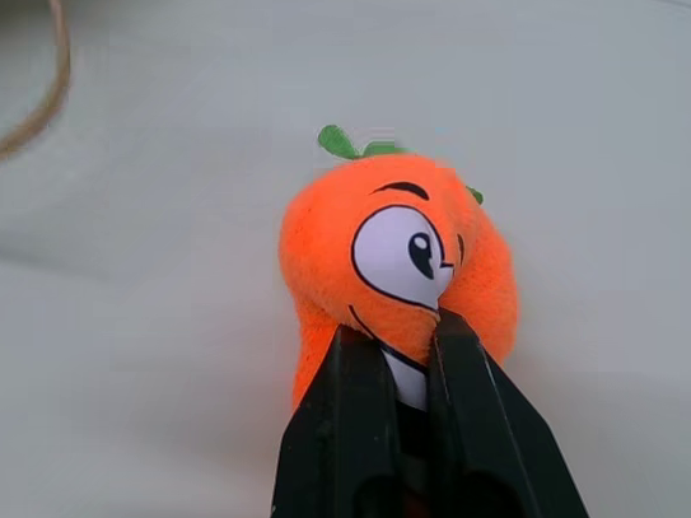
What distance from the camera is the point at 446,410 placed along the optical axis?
65 millimetres

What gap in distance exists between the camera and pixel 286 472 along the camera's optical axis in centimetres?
6.2

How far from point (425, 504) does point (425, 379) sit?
1.7cm

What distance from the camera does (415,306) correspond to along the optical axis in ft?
0.26

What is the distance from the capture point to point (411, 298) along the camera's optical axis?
0.08 metres

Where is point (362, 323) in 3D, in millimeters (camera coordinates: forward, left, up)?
(80, -3, -10)

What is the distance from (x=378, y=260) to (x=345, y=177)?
0.86 inches

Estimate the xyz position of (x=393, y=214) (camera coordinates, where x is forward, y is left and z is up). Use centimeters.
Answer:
(8.3, -0.8, 0.7)

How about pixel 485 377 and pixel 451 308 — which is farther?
pixel 451 308

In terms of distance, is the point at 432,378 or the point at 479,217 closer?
the point at 432,378

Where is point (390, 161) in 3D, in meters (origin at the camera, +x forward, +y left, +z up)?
(0.098, -0.009, 0.019)

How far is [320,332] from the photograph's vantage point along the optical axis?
90 millimetres

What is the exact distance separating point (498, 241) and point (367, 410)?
6.1 cm

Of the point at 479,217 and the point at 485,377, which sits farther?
the point at 479,217

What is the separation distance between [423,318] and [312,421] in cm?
2.4

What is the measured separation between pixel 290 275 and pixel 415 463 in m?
0.04

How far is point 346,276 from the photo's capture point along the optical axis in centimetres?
8.0

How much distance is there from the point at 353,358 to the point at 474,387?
18 millimetres

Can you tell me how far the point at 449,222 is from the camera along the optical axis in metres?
0.09

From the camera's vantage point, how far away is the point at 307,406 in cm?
7.0

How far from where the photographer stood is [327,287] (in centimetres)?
8.2
